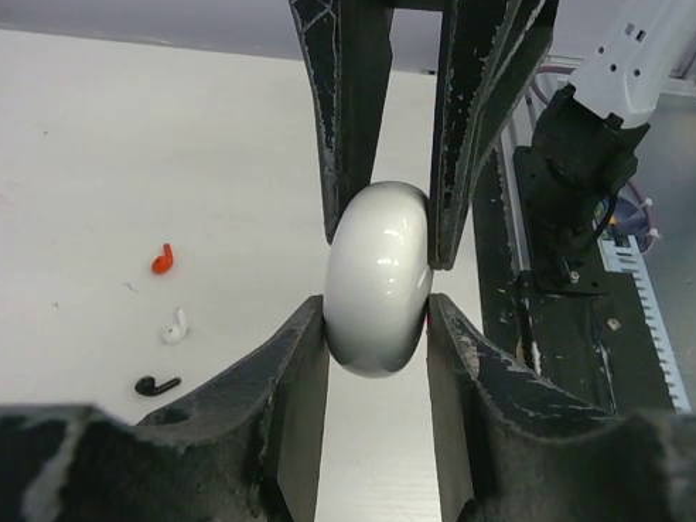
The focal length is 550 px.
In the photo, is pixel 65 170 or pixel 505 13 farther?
pixel 65 170

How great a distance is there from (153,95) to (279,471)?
65.0 cm

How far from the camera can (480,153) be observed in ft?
0.47

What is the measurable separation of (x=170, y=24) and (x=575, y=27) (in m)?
0.56

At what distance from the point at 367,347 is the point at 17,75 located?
696 millimetres

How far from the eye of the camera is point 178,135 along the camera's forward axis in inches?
23.86

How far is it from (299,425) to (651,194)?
61.7 cm

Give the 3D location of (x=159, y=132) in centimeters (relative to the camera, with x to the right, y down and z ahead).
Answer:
(-20.5, -14.1, 60.7)

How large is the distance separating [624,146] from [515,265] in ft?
0.49

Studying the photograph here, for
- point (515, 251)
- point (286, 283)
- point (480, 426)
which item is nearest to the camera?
point (480, 426)

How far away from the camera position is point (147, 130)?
608 millimetres

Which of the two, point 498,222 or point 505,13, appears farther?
point 498,222

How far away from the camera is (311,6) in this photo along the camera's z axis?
113 mm

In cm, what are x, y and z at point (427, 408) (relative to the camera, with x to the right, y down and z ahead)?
(6.3, 11.5, 43.5)

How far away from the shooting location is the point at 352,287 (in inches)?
4.72

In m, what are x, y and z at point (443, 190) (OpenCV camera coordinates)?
(0.022, -0.016, 0.125)

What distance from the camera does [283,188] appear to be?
56.6 cm

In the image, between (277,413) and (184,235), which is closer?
(277,413)

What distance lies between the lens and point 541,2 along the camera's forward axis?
0.13 meters

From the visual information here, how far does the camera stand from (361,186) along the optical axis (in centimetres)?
14.3

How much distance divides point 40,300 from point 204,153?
21.4cm

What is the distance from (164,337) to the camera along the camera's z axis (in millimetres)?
456

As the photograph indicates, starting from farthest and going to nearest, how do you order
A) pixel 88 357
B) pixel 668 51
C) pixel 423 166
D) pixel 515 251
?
1. pixel 423 166
2. pixel 515 251
3. pixel 88 357
4. pixel 668 51
